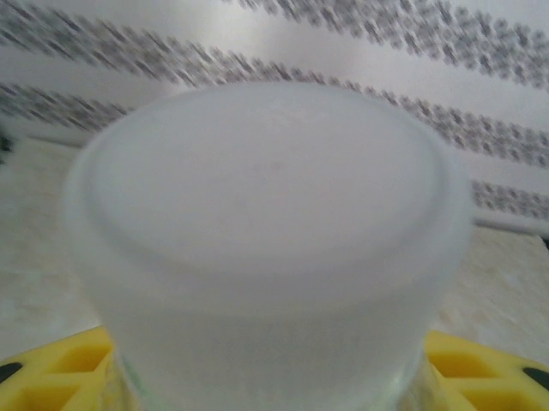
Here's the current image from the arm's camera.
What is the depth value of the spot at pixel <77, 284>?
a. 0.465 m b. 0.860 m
a
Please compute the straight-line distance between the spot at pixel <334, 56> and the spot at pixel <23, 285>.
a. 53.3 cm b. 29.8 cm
a
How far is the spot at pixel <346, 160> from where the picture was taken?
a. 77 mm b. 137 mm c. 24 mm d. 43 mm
a
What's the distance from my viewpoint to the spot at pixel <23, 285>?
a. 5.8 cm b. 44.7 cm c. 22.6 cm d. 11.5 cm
b
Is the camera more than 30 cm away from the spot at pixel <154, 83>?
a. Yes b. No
a
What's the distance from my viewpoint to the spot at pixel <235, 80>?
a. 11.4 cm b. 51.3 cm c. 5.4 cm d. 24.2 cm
b
